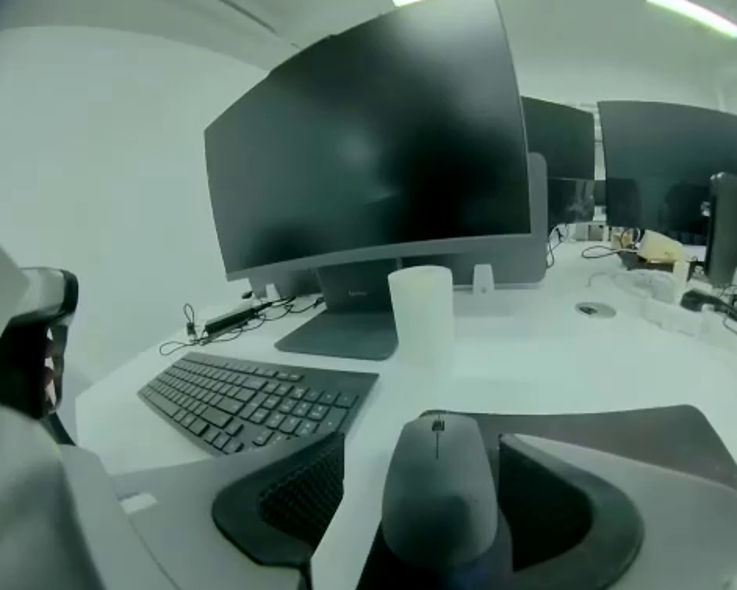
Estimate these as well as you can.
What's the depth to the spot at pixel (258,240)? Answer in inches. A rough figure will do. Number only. 16
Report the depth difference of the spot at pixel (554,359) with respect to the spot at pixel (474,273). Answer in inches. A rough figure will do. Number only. -9
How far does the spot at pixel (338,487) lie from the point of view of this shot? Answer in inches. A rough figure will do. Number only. 3
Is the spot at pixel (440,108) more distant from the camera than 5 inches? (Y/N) Y
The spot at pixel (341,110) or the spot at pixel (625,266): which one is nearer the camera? spot at pixel (341,110)
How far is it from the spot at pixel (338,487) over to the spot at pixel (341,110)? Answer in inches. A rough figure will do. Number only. 14
